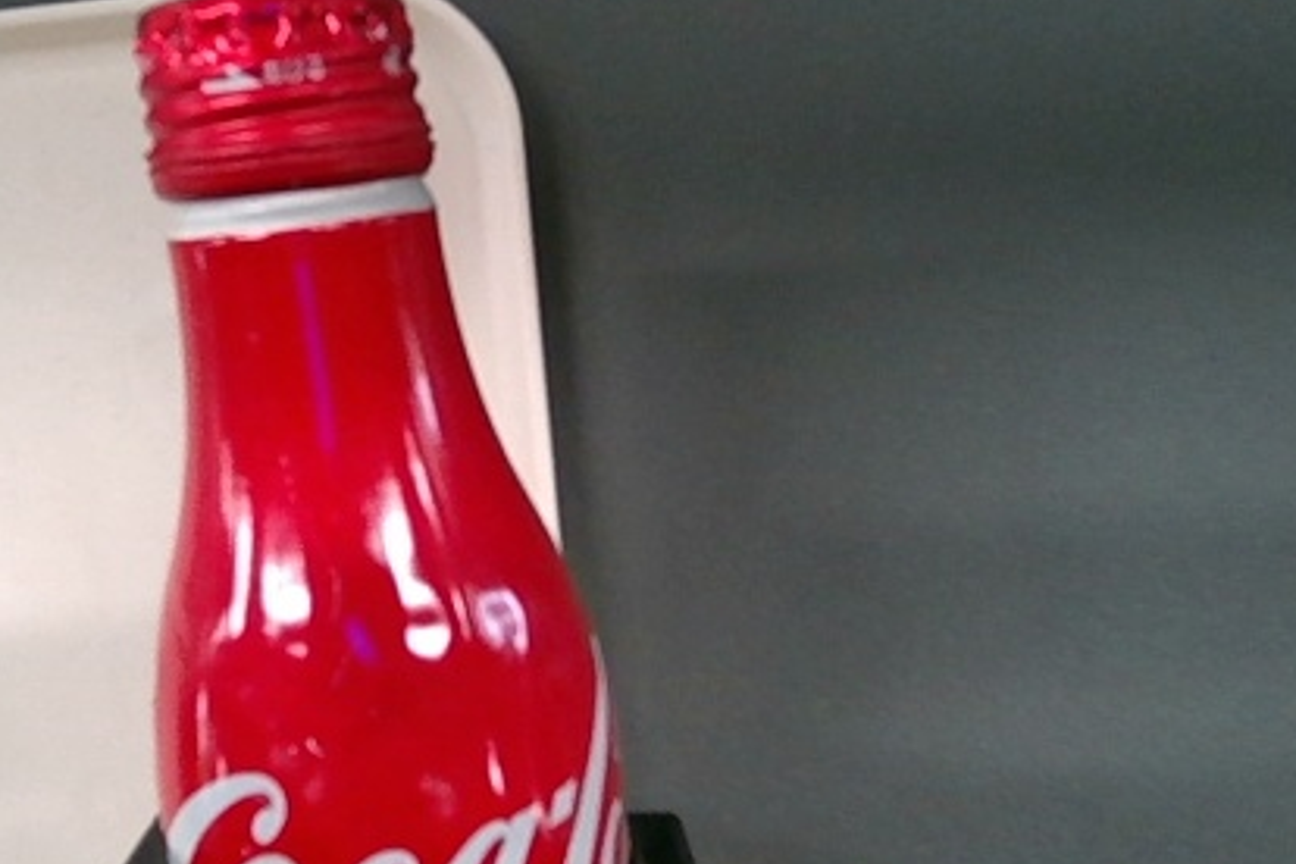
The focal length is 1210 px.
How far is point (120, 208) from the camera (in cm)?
25.1
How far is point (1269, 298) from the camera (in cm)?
24.1
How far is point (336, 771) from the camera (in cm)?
10.8
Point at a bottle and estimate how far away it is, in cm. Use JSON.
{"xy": [392, 815], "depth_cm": 10.9}
